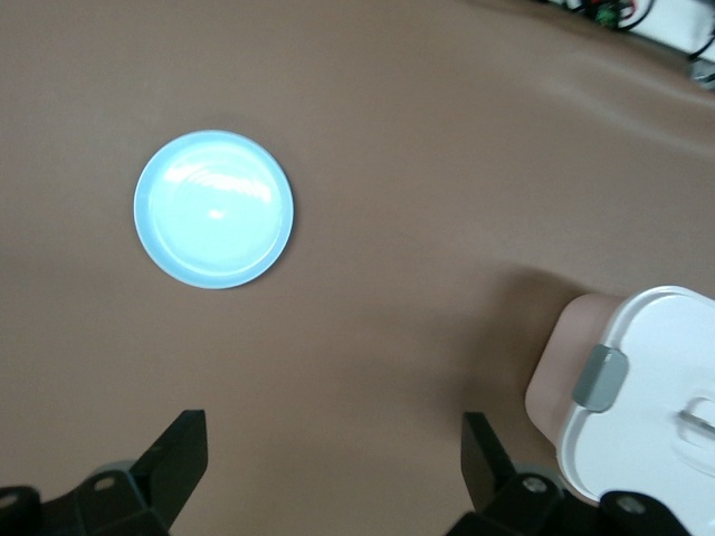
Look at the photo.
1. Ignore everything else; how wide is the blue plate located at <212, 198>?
about 18.6 cm
